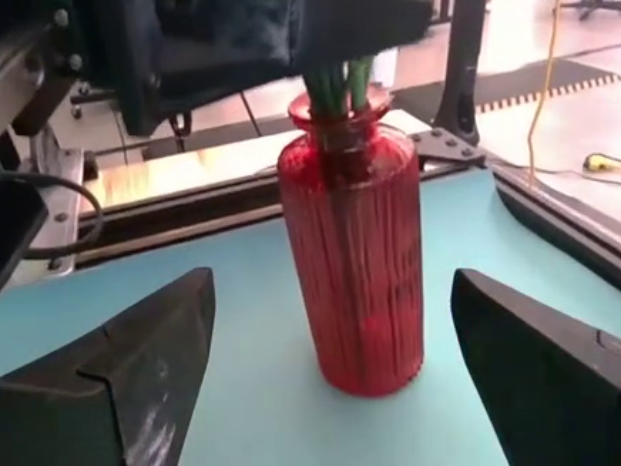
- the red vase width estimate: 0.048 meters
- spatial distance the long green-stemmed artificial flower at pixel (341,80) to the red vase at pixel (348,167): 0.029 meters
